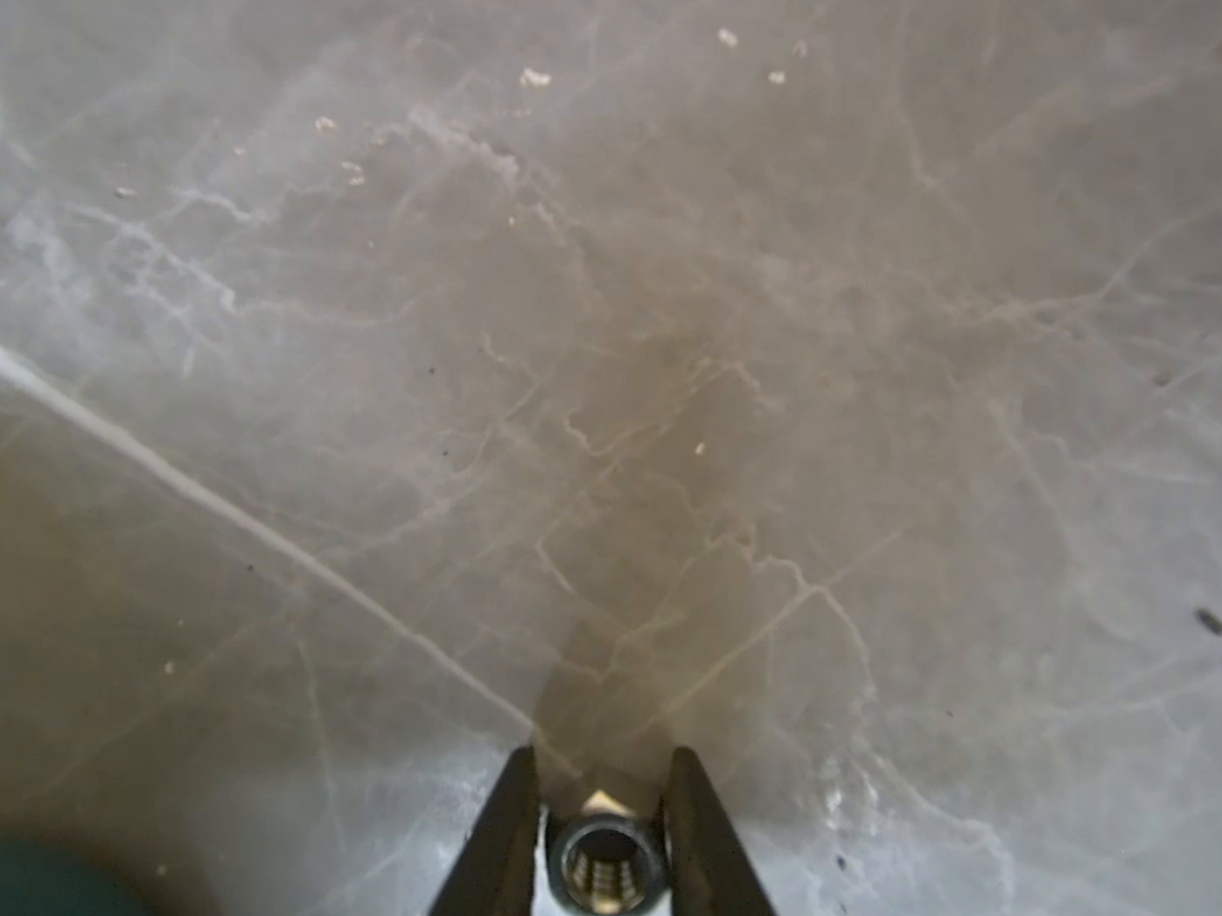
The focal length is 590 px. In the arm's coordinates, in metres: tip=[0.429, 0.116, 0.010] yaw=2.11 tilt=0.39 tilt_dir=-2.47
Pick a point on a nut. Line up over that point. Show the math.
Nut: pixel (604, 862)
Spot straight below the gripper: (591, 760)
Error right in the image ≈ 0.003 m
Error up in the image ≈ -0.013 m
Image right, in the arm's axes = (cos(yaw), sin(yaw)) = (cos(2.11), sin(2.11)) = (-0.513, 0.858)
Image up, in the arm's axes = (-sin(yaw), cos(yaw)) = (-0.858, -0.513)
Move = error right × image right + error up × image up = 0.003 × (-0.513, 0.858) + (-0.013) × (-0.858, -0.513) = (0.010, 0.009) m
Goal = tip + move = (0.429, 0.116) + (0.010, 0.009) = (0.439, 0.125) m
Distance to move = √(0.010² + 0.009²) = 0.013 m
Lined up to begin with (within 0.02 m)? 0.013 < 0.02, so yes
